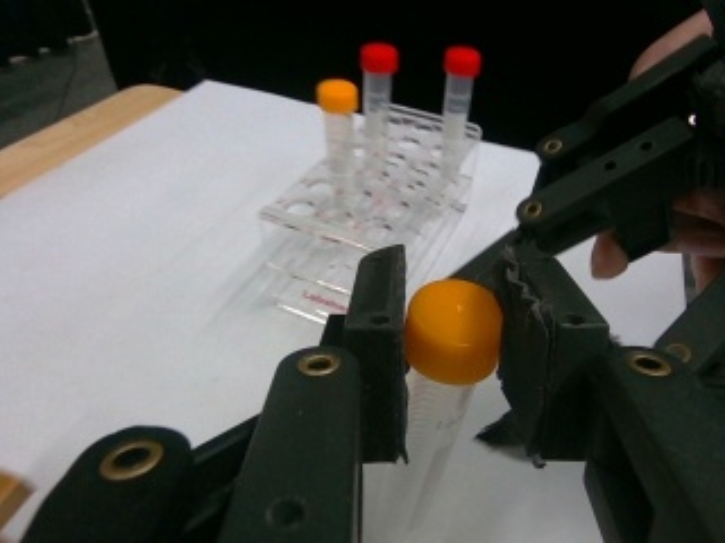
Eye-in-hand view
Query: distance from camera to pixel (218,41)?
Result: Close to 127.9 centimeters.
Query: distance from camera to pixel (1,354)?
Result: Close to 29.1 centimeters.
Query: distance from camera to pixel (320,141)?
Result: Close to 47.2 centimeters.
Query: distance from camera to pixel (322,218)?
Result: Close to 26.9 centimeters.
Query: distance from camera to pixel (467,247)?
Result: Close to 36.1 centimeters.
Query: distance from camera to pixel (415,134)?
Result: Close to 34.4 centimeters.
